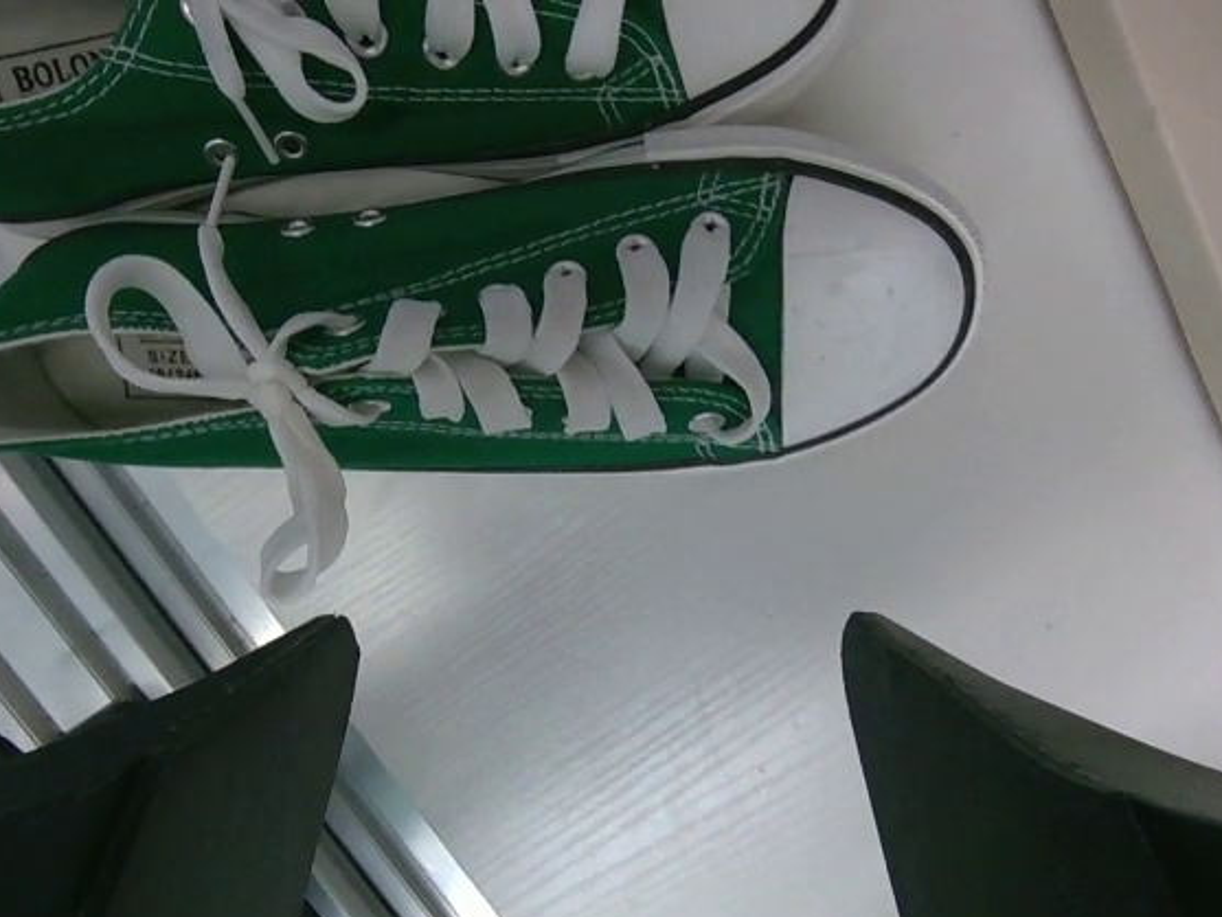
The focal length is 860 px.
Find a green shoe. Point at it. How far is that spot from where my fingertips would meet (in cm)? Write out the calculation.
Where the fingertips would meet: pixel (595, 638), depth ≈ 14.9 cm
Green shoe: pixel (722, 295), depth ≈ 20.8 cm
Forward = object depth - fingertip depth = 20.8 - 14.9 = 5.9 cm
Right of the fingertips ≈ 3.1 cm
Down from the fingertips ≈ -7.6 cm
Total distance = sqrt(forward^2 + right^2 + down^2) = sqrt(5.9^2 + 3.1^2 + (-7.6)^2) = 10.1 cm
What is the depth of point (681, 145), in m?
0.216
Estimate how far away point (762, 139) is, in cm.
21.5
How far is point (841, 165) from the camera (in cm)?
21.1
